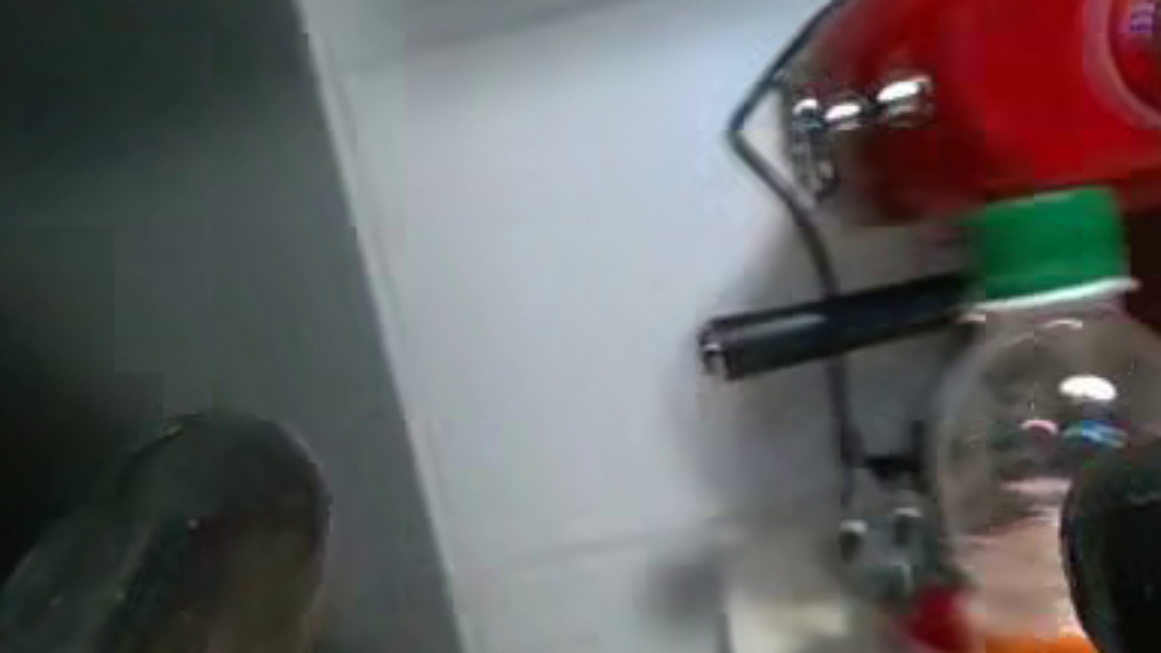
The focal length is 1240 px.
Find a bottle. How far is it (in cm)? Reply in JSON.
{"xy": [1065, 379], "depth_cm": 25.3}
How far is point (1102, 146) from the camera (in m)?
0.423
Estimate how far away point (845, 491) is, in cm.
64.2
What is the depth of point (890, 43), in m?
0.433
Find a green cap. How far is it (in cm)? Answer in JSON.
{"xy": [1038, 243], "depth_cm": 25.4}
